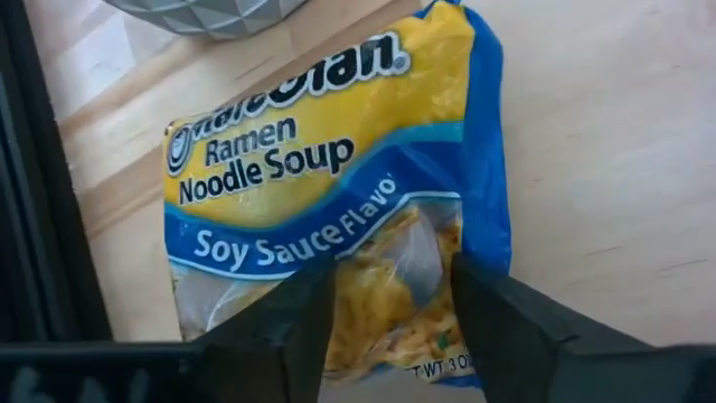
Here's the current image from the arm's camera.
Query: What about the blue-and-yellow soy sauce packet located at (337, 213), within 6.1cm of the jaw tips?
[A] Yes [B] No
Result: A
